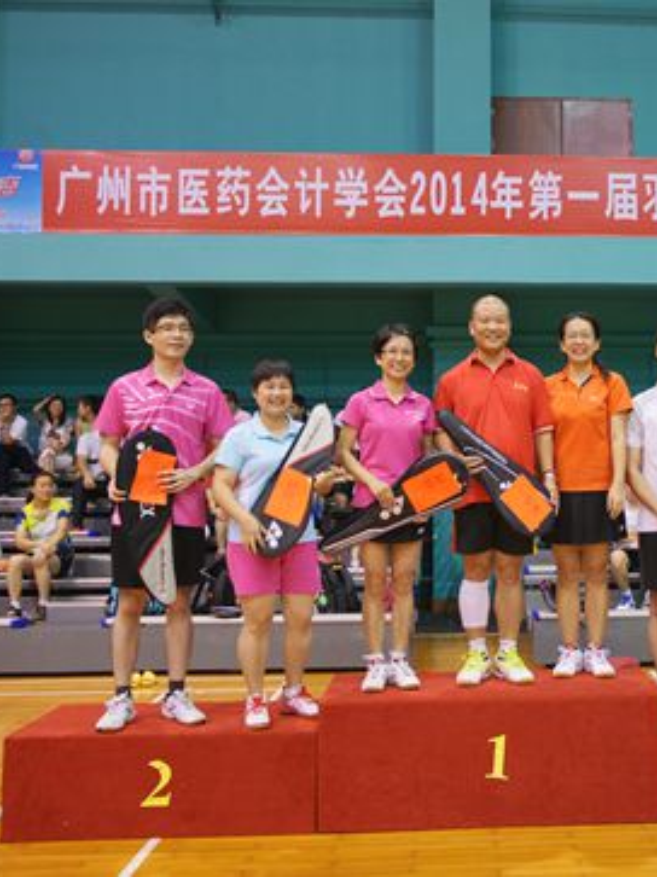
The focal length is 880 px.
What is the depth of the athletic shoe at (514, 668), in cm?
398.6
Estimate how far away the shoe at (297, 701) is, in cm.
380.0
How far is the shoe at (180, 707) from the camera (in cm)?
370.9
